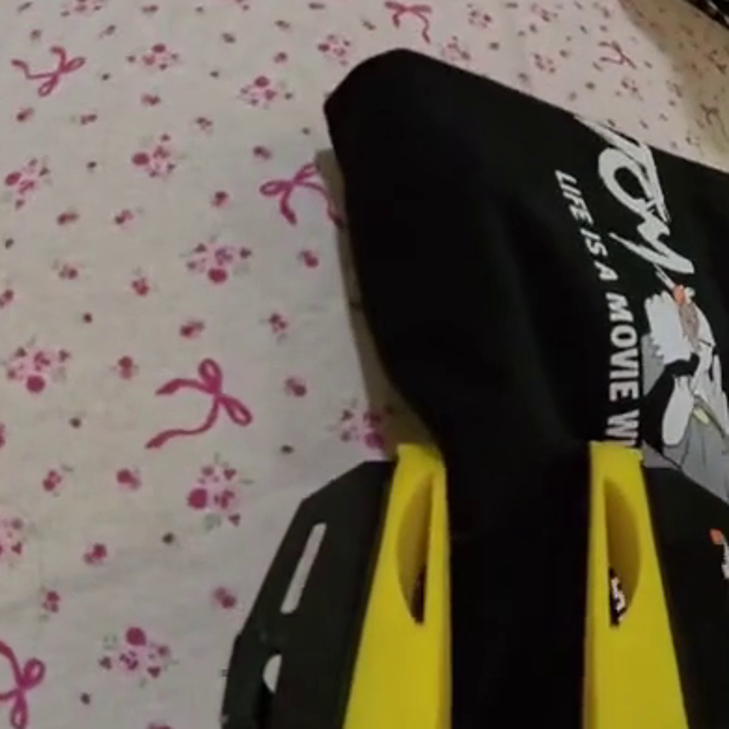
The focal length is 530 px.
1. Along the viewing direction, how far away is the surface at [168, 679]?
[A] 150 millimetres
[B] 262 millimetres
[A] 150 millimetres
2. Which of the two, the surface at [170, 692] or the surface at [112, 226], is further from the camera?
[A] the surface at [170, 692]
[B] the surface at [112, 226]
[B] the surface at [112, 226]
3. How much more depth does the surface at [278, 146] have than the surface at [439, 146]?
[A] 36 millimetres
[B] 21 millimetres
[A] 36 millimetres
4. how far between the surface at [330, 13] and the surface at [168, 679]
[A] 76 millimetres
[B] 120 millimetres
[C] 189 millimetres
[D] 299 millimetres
[D] 299 millimetres
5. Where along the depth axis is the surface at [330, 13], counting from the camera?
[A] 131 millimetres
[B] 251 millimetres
[B] 251 millimetres
